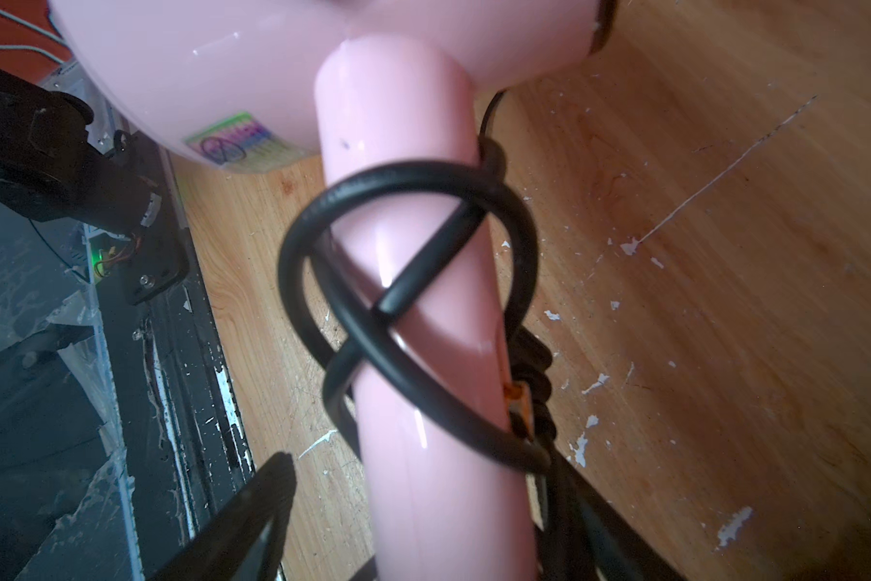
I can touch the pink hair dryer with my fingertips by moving 0.037m to the left, 0.093m up and 0.020m forward.
